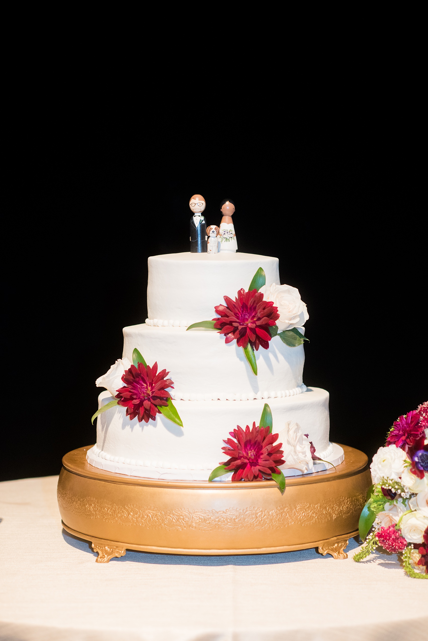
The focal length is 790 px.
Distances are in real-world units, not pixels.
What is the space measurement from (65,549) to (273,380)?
1.19 meters

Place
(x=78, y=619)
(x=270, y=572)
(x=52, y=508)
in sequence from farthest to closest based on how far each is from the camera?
(x=52, y=508)
(x=270, y=572)
(x=78, y=619)

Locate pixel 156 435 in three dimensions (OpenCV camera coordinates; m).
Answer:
(-0.25, 0.49, 3.36)

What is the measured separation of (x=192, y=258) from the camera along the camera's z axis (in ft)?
11.8

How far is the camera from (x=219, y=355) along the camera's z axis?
3389mm

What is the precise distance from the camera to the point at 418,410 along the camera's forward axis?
350 centimetres

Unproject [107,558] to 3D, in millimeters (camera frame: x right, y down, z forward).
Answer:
(-447, 997, 3309)

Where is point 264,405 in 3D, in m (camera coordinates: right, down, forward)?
(0.21, 0.36, 3.35)

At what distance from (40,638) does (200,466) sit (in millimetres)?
953

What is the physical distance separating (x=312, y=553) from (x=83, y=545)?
103 cm

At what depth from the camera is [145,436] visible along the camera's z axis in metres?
3.38

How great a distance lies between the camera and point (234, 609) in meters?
2.78

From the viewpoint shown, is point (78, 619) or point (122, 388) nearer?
point (78, 619)

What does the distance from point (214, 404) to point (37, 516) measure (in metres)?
1.34

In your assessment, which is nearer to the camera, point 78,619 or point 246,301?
point 78,619

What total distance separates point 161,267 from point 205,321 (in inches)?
15.0

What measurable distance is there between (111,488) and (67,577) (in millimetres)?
389

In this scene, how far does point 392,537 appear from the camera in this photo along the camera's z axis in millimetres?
3176

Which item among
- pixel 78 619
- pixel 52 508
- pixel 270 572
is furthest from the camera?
pixel 52 508

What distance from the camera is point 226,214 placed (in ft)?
12.6

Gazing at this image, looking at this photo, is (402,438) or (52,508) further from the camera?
(52,508)

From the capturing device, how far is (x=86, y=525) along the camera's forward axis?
339 centimetres

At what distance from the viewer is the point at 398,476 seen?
3178 mm
